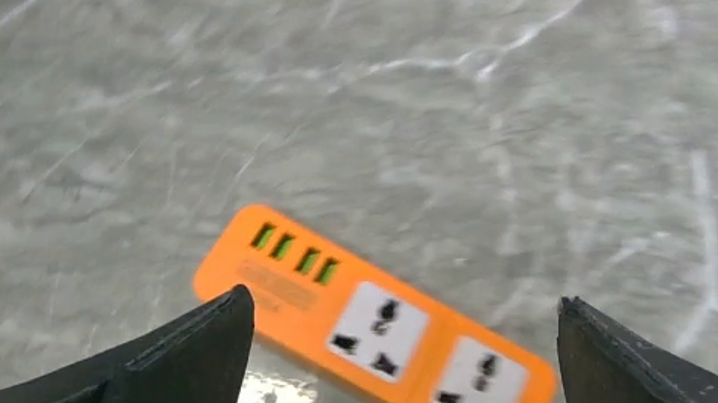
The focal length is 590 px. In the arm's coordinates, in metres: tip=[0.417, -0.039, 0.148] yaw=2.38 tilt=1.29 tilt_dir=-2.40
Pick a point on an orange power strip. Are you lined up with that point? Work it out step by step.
Orange power strip: at (377, 333)
Where the gripper would land, going straight down: (354, 377)
Gap right in the picture ≈ 0.008 m
Gap up in the picture ≈ 0.019 m
Picture right, in the arm's axes = (cos(yaw), sin(yaw)) = (cos(2.38), sin(2.38)) = (-0.724, 0.690)
Picture up, in the arm's axes = (-sin(yaw), cos(yaw)) = (-0.690, -0.724)
Move = gap right × picture right + gap up × picture up = 0.008 × (-0.724, 0.690) + 0.019 × (-0.690, -0.724) = (-0.019, -0.008) m
New position = tip + move = (0.417, -0.039) + (-0.019, -0.008) = (0.398, -0.047) m
Distance to move = √((-0.019)² + (-0.008)²) = 0.021 m
Lined up (within 0.02 m)? 0.021 ≥ 0.02, so no
